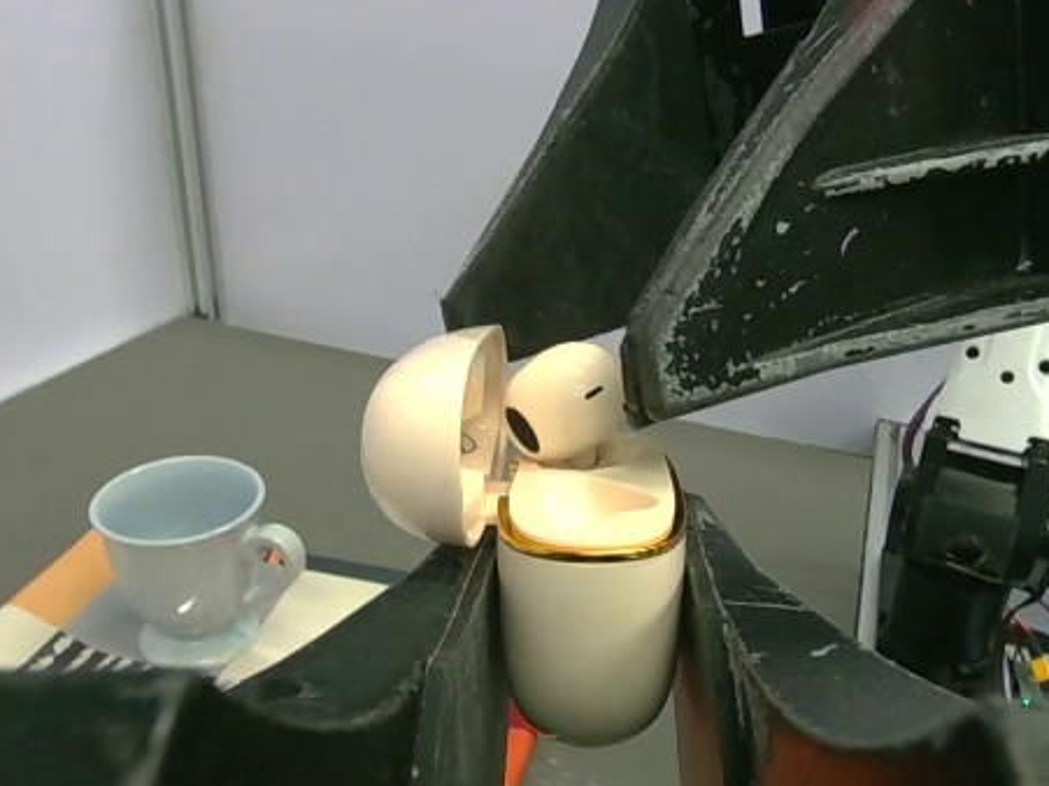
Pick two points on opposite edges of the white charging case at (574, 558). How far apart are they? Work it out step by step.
True span ≈ 5.1 cm
Endpoints: (425, 342), (667, 691)
Span in the image = √((667 - 425)² + (691 - 342)²) = 425 px
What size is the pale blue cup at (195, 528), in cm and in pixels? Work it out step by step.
True span ≈ 11.5 cm
Endpoints: (168, 458), (242, 648)
Span in the image = √((242 - 168)² + (648 - 458)²) = 204 px
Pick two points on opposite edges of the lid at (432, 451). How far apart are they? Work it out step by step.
True span ≈ 2.4 cm
Endpoints: (430, 537), (435, 337)
Span in the image = √((435 - 430)² + (537 - 337)²) = 200 px
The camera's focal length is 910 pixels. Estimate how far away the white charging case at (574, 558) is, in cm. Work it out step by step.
Distance = focal length · true span / span in the image = 910 · 5.1 / 425 = 10.9 cm
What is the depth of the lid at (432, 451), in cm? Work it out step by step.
Distance = focal length · true span / span in the image = 910 · 2.4 / 200 = 10.9 cm
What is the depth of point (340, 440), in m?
0.741
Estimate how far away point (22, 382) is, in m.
0.802
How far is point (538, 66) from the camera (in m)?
0.791
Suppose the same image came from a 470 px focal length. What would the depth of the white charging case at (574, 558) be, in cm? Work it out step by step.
Distance = focal length · true span / span in the image = 470 · 5.1 / 425 = 5.6 cm
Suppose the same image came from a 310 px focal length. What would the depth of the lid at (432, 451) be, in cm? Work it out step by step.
Distance = focal length · true span / span in the image = 310 · 2.4 / 200 = 3.7 cm
